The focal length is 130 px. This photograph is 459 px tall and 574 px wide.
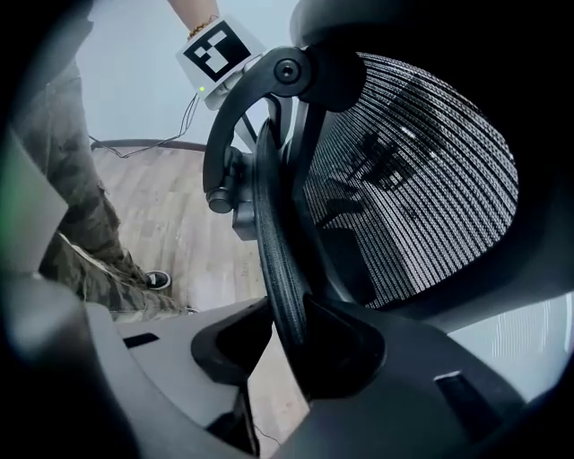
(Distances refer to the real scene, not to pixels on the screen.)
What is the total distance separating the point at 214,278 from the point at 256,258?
321mm

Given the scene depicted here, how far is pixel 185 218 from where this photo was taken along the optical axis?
2.867 ft

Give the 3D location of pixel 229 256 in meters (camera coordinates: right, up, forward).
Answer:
(-0.415, -0.196, 0.897)

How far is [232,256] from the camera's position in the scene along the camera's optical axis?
90.8cm

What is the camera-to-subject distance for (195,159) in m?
1.209

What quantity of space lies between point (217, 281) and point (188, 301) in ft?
0.715

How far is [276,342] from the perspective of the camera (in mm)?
721

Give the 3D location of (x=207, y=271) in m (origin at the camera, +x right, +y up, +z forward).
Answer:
(-0.522, -0.274, 0.782)

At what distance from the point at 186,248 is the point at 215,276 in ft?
0.914

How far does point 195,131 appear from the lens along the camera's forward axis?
1.127 meters

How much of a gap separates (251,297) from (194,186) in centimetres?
104.2

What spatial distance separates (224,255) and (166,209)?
59.6cm

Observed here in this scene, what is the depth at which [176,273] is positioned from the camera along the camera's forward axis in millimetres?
679

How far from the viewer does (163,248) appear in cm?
70.5

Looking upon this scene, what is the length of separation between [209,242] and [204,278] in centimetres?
25.4

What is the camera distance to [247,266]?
36.38 inches

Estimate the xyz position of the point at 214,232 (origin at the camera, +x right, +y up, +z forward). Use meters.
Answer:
(-0.546, -0.028, 0.935)

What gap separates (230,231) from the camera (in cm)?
99.6
